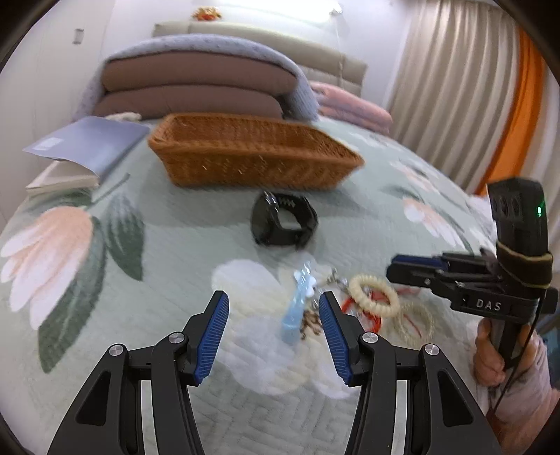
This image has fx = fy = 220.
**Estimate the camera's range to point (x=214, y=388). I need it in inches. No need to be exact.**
roughly 4 in

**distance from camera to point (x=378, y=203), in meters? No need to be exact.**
roughly 0.33 m

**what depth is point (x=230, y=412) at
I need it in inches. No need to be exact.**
roughly 4 in

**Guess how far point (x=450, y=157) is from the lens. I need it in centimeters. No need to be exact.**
roughly 126 cm

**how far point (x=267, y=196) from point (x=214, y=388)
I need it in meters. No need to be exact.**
roughly 0.16 m

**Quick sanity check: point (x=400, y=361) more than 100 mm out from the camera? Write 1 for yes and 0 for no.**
0

